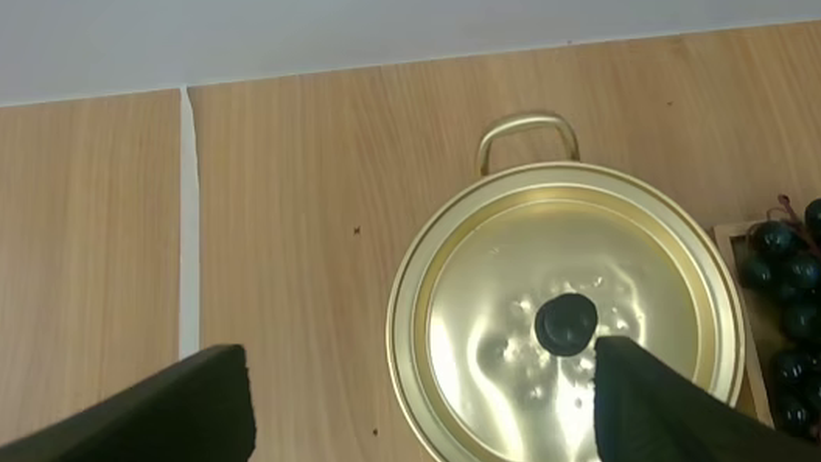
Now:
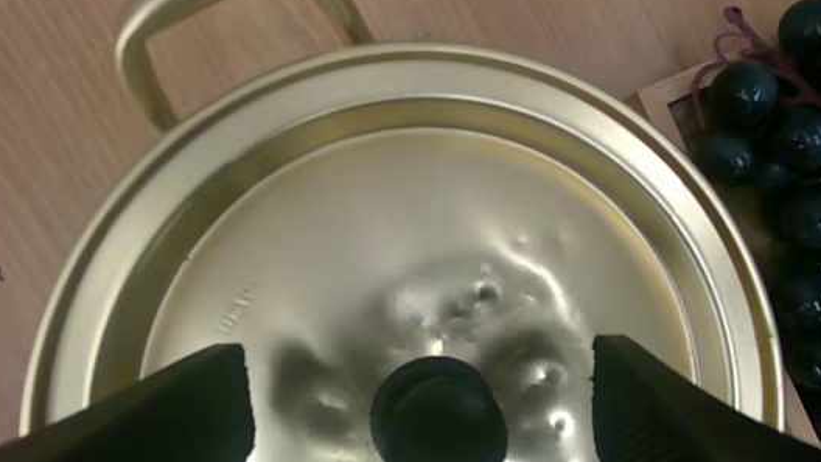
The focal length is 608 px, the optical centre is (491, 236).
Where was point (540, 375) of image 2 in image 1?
[618, 325]
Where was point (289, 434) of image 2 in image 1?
[496, 315]
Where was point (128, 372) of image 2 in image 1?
[436, 269]
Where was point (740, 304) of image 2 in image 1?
[730, 330]
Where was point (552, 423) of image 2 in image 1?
hidden
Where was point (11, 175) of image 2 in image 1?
[379, 185]
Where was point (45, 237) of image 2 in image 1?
[384, 219]
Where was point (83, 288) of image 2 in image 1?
[433, 227]
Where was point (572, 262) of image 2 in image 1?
[647, 283]
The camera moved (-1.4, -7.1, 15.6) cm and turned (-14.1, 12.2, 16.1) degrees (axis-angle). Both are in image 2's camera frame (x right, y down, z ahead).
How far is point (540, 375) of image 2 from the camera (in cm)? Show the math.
Same point in image 1: (618, 325)
Lens distortion: small
With the camera's turn undone = (618, 325) rotated by (14.1, -12.2, -16.1) degrees = (486, 156)
Disparity in y = 156 - 375 = -219 px
Pixels from centre = 156 - 236 = -80 px
Depth = (focal length × move down - pixels from centre × move ahead) / disparity = (608 × (-7.1) - (-80) × 15.6) / (-219) = (-4316.8 - (-1248)) / (-219) = -3068.8 / (-219) = 14.0 cm
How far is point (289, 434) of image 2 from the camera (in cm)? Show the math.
Same point in image 1: (496, 315)
Lens distortion: small
With the camera's turn undone = (496, 315) rotated by (14.1, -12.2, -16.1) degrees = (367, 180)
Disparity in y = 180 - 434 = -254 px
Pixels from centre = 180 - 236 = -56 px
Depth = (focal length × move down - pixels from centre × move ahead) / disparity = (608 × (-7.1) - (-56) × 15.6) / (-254) = (-4316.8 - (-873.6)) / (-254) = -3443.2 / (-254) = 13.6 cm
